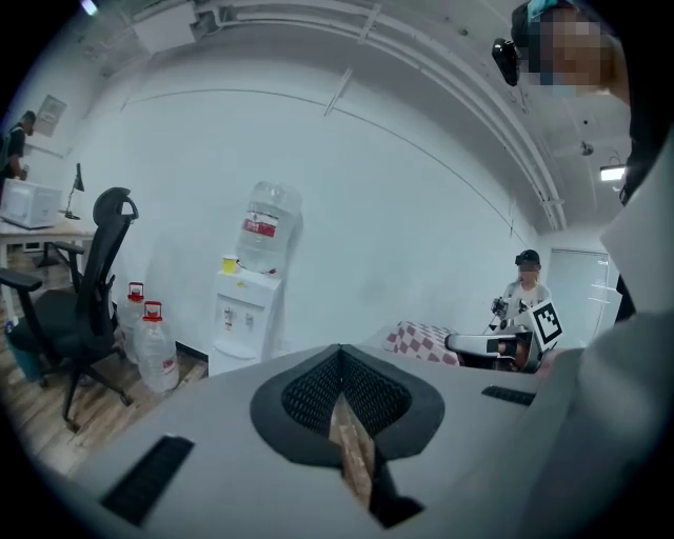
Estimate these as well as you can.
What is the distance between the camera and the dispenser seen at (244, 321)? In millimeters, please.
approx. 715 mm

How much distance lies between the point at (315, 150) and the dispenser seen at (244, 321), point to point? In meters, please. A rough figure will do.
approx. 1.13 m

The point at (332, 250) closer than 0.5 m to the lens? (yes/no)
no

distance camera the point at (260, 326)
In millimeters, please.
approx. 715 mm

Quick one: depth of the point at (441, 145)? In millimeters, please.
approx. 1098 mm

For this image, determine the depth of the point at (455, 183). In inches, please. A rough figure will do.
approx. 46 in

